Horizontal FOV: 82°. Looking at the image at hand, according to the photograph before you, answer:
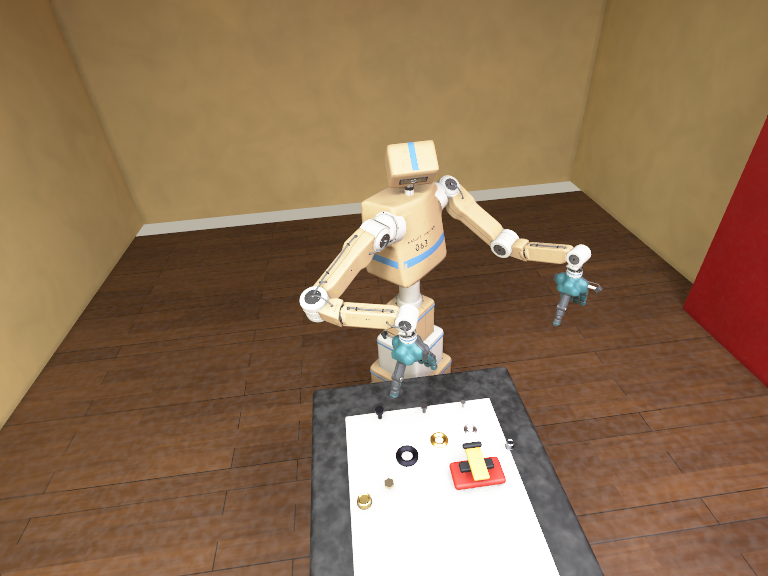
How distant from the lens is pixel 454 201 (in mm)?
1913

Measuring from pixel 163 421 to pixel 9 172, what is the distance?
2077 millimetres

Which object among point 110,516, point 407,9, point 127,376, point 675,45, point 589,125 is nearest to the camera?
point 110,516

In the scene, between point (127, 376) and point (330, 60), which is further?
point (330, 60)

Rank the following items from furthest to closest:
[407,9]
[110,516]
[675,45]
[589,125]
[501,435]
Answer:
[589,125], [407,9], [675,45], [110,516], [501,435]

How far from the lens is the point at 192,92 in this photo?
4.257m

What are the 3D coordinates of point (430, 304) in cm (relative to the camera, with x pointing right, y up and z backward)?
(22.4, -7.9, -211.6)

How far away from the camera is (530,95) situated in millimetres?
4648

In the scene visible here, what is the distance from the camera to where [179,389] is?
9.626ft

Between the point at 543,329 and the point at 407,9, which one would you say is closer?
the point at 543,329

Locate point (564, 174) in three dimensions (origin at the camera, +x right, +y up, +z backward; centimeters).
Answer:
(214.6, 134.9, -522.7)

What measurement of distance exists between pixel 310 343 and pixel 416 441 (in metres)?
1.698

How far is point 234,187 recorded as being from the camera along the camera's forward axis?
4851mm

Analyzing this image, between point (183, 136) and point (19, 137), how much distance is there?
58.68 inches

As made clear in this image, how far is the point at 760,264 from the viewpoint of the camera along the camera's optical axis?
2633 mm

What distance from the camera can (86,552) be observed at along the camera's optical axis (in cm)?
212.0

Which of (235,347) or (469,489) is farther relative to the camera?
(235,347)

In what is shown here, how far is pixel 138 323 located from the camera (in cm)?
352.9

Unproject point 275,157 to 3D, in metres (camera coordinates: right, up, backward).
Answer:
(-1.163, 1.399, -4.713)

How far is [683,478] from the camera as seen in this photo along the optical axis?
225.2 centimetres

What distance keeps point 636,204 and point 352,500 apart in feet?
12.837

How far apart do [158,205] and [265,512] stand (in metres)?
3.843

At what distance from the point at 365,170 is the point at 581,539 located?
13.767 ft
